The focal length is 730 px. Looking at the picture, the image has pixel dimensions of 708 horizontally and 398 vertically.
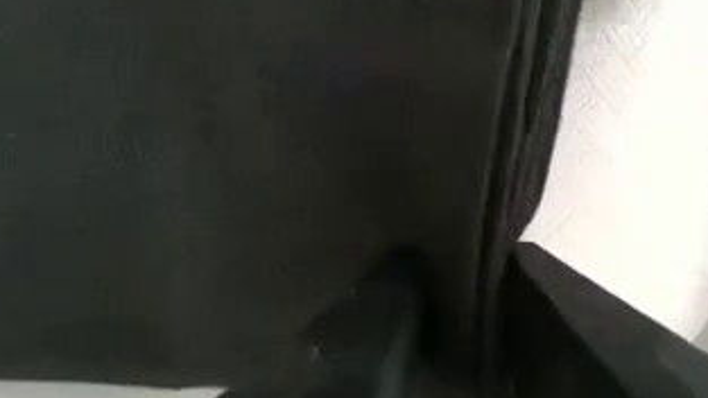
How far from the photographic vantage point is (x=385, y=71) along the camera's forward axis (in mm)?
118

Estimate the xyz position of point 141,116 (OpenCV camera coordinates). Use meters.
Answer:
(-0.034, -0.013, 0.119)

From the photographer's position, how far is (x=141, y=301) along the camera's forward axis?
0.405 ft

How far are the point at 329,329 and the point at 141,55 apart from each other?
6.2 cm

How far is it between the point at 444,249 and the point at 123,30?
61mm

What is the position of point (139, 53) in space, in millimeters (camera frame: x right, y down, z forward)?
(-34, -23, 117)

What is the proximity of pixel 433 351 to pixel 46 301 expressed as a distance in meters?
0.063

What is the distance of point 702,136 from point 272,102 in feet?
0.291

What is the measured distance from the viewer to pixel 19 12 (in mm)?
113

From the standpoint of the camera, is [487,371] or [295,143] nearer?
[487,371]

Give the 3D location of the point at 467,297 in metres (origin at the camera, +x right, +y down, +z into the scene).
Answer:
(0.016, 0.014, 0.102)

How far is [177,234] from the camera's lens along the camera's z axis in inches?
4.82

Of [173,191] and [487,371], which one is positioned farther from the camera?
[173,191]

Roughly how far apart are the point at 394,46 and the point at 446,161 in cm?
2.1

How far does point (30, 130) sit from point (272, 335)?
0.051 metres

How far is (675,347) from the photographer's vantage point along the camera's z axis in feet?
0.234

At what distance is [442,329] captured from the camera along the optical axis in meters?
0.102

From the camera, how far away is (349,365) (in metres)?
0.070

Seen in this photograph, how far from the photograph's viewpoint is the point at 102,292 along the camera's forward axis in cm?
12.2

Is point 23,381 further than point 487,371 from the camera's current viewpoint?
Yes

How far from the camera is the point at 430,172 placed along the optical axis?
0.116m
